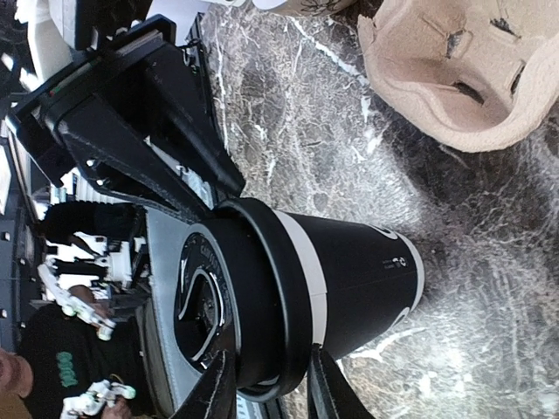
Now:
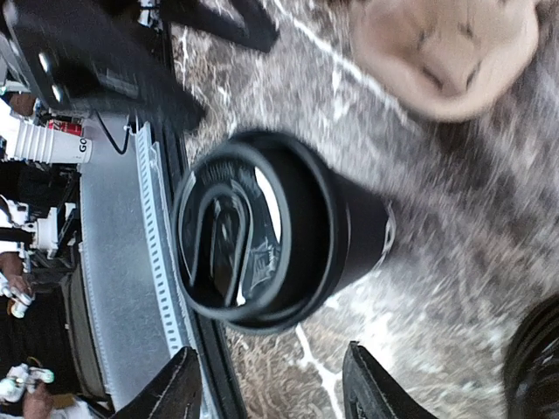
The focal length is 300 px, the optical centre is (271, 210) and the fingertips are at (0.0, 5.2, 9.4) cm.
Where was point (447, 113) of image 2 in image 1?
[485, 141]
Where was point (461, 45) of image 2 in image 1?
[498, 45]
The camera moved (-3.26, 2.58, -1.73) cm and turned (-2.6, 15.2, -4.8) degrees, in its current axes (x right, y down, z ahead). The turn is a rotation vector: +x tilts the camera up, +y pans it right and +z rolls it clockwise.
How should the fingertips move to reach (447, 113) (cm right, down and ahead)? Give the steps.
Same point in image 1: (485, 141)
Lens distortion: large, but it mostly cancels out here
With the camera's turn undone = (485, 141) rotated by (2.6, -15.2, 4.8) degrees = (388, 150)
Disparity in x = 388 - 447 = -59 px
Pixels from centre = 388 - 271 = 117 px
Depth = (focal length * move right - pixels from centre * move ahead) / disparity = (300 * (-3.26) - 117 * (-1.73)) / (-59) = (-978 - (-202.41)) / (-59) = -775.59 / (-59) = 13.1 cm
Right of the camera: about 9.1 cm
Down from the camera: about -5.0 cm
From the fingertips = (right, down, depth) - fingertips = (9.1, -5.0, 13.1) - (0.0, 5.2, 9.4) = (9.1, -10.2, 3.7) cm
Would closing now pinch that exact spot? no
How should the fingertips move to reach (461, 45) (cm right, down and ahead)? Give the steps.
Same point in image 1: (498, 45)
Lens distortion: too large to triangulate
Estimated depth: about 15.5 cm
Right of the camera: about 13.0 cm
Down from the camera: about -11.3 cm
From the fingertips = (right, down, depth) - fingertips = (13.0, -11.3, 15.5) - (0.0, 5.2, 9.4) = (13.0, -16.5, 6.1) cm
Would closing now pinch that exact spot? no
